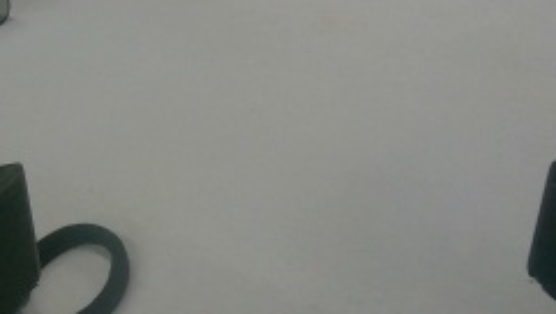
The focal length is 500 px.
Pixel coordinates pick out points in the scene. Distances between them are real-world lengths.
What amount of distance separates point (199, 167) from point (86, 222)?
0.168ft

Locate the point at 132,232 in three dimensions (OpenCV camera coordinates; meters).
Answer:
(-0.055, 0.028, 0.186)

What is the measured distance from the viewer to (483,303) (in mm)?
149

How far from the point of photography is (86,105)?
0.263 m

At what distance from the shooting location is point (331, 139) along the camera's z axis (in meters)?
0.218

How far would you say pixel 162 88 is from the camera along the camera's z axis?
0.267 metres

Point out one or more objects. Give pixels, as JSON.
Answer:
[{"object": "ring", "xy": [74, 285]}]

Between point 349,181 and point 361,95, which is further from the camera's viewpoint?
point 361,95

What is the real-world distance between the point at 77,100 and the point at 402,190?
0.591ft

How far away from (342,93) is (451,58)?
59mm

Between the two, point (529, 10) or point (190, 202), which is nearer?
point (190, 202)

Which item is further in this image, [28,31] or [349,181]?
[28,31]

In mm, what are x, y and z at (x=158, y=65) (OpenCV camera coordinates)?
(-70, -53, 290)

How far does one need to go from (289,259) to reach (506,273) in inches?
2.64

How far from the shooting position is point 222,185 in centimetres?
20.1

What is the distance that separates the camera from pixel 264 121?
9.20 inches

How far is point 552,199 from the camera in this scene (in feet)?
0.266

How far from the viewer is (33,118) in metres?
0.259
